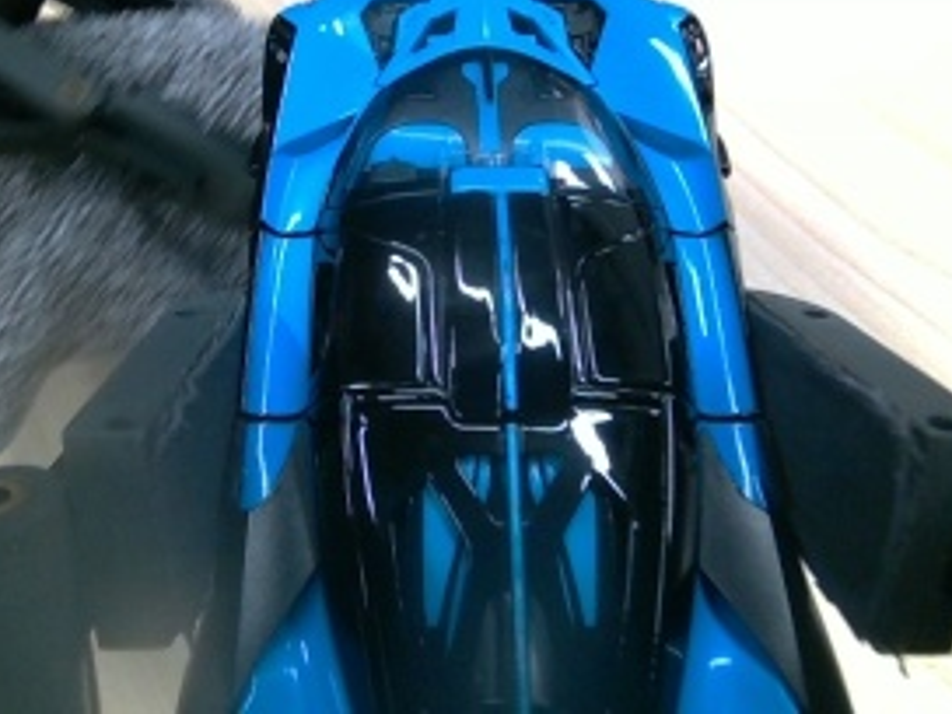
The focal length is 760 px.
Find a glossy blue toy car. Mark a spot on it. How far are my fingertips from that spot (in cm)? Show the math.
Where the fingertips would meet: at (482, 337), depth: about 11.2 cm
Glossy blue toy car: at (498, 383), depth: about 7.6 cm
Ahead = object depth - fingertip depth = 7.6 - 11.2 = -3.6 cm
Right of the fingertips: about -0.1 cm
Down from the fingertips: about 0.2 cm
Total distance = sqrt(ahead^2 + right^2 + down^2) = sqrt((-3.6)^2 + (-0.1)^2 + 0.2^2) = 3.6 cm
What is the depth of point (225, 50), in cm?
16.5
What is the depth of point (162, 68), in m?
0.159
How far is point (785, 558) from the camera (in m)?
0.074
